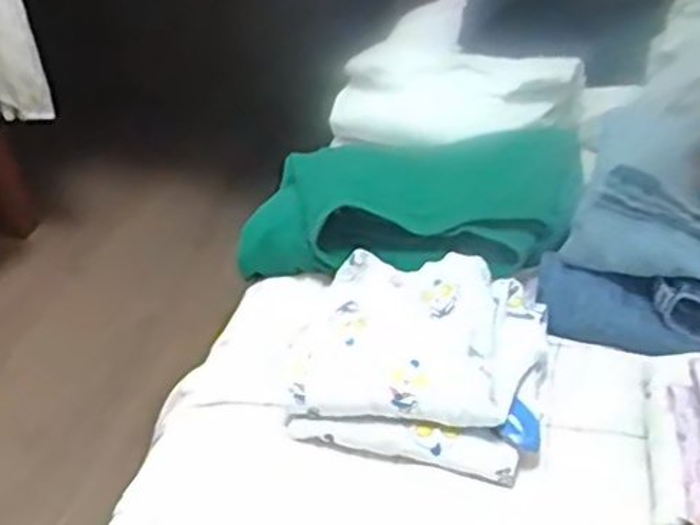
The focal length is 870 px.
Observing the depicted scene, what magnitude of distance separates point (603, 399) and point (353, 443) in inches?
7.10

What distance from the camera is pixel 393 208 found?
2.391 feet

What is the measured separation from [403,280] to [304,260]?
109 millimetres

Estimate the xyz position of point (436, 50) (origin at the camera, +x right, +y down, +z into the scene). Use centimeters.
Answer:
(9.9, -24.3, 100.6)

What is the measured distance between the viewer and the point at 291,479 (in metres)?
0.599

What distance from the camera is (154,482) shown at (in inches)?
23.84

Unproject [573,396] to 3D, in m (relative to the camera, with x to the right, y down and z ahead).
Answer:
(0.160, 0.096, 0.634)

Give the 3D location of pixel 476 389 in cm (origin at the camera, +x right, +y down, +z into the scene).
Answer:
(8.3, 8.3, 57.4)

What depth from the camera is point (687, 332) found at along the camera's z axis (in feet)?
2.143

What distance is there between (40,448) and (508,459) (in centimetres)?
93.0

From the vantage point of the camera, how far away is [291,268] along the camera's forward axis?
75.2 centimetres

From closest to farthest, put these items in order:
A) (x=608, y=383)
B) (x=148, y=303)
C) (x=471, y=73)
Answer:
(x=608, y=383)
(x=471, y=73)
(x=148, y=303)

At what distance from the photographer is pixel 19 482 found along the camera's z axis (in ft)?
4.064

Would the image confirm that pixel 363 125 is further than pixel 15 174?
No

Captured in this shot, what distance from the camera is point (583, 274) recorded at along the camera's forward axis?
677 millimetres

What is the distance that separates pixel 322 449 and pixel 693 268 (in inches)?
11.62

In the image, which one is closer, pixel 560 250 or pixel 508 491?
pixel 508 491

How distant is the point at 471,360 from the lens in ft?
1.931

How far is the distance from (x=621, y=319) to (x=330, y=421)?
0.770ft

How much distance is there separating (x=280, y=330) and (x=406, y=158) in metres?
0.221

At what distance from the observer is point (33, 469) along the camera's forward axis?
1.259 m

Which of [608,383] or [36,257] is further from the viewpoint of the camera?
[36,257]

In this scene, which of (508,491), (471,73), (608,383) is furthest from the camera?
(471,73)
